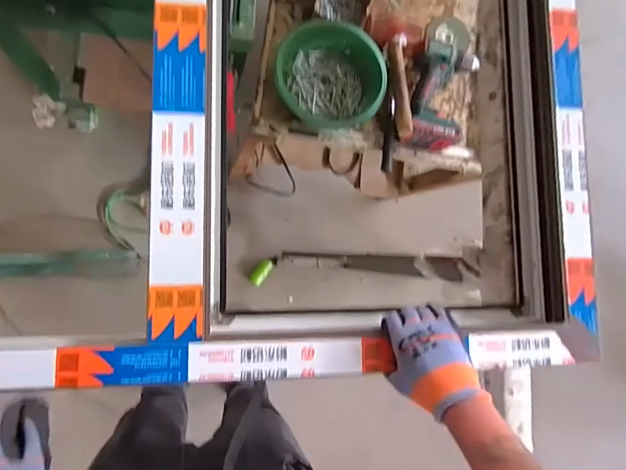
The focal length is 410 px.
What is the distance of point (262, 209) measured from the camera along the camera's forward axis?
1.392 meters

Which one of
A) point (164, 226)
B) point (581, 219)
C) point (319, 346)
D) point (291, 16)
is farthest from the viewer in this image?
point (291, 16)

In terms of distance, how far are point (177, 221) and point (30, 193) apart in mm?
1047

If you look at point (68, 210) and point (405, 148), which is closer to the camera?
point (405, 148)

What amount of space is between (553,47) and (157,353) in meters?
0.717

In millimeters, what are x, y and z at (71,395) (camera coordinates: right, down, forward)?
(-710, 471, 1161)

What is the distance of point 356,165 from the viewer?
4.137ft

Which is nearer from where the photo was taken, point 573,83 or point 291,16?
point 573,83

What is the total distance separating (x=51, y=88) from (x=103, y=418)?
96.4 cm

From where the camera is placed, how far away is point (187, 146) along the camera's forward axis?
1.690ft

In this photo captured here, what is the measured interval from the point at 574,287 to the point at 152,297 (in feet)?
1.955

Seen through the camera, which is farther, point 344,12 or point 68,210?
point 68,210

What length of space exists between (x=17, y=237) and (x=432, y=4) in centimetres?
137.3

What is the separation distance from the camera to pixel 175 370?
500mm

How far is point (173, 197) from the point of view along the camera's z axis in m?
0.506

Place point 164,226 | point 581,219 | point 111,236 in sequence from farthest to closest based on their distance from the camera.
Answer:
point 111,236 > point 581,219 > point 164,226

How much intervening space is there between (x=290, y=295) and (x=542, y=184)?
3.056 feet

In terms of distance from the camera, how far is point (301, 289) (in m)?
1.457

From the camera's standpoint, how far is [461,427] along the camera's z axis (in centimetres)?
49.1

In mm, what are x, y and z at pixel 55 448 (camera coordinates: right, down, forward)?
(-716, 589, 1098)

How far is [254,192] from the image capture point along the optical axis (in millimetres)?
1371

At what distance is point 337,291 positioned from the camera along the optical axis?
4.751 feet

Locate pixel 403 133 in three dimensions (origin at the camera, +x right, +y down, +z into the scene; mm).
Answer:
(172, -198, 822)
